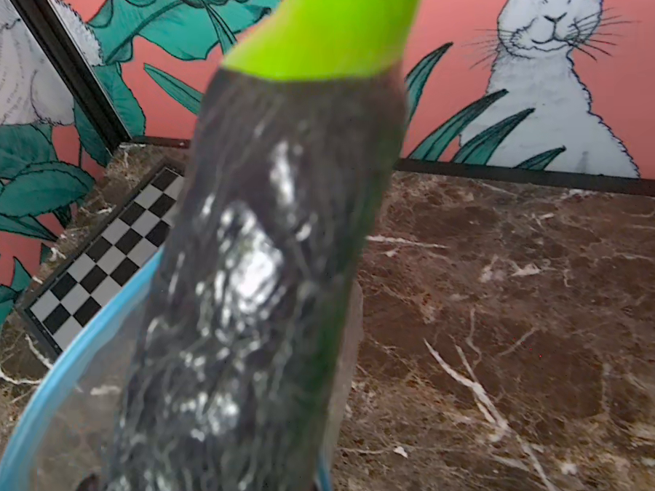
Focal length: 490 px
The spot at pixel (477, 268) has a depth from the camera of 471 millimeters.
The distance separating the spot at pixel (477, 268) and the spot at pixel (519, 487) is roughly 159 millimeters.
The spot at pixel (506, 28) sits 441 millimeters from the camera.
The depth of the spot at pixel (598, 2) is 414 millimeters.
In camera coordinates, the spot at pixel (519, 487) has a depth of 380 millimeters.
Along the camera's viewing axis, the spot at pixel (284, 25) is 67 millimeters out.
